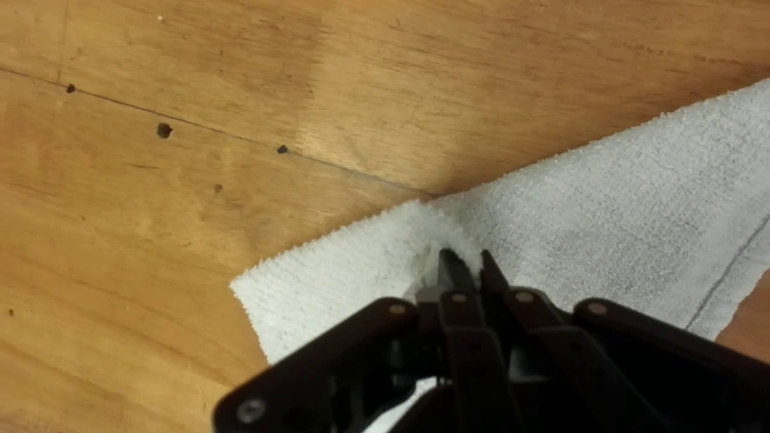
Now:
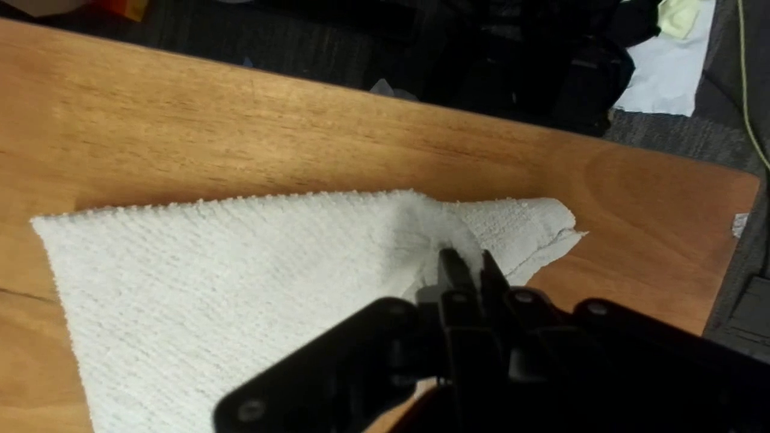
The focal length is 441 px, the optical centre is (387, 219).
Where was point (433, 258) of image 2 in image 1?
moved
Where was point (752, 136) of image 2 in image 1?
out of view
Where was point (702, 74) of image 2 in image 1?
out of view
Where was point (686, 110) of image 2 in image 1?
out of view
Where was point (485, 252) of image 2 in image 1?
on the gripper
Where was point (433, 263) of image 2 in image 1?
moved
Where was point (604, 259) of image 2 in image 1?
out of view
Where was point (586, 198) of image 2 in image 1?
out of view
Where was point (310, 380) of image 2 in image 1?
on the gripper
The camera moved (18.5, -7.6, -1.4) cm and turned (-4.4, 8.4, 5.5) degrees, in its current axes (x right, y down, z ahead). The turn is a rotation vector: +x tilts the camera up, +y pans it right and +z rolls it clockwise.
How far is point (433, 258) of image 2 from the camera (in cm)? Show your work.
In image 1: it moved, so can't triangulate
Estimated depth ~ 18.7 cm
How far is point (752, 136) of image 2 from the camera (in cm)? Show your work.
In image 1: out of view, so can't triangulate
Estimated depth ~ 107.0 cm
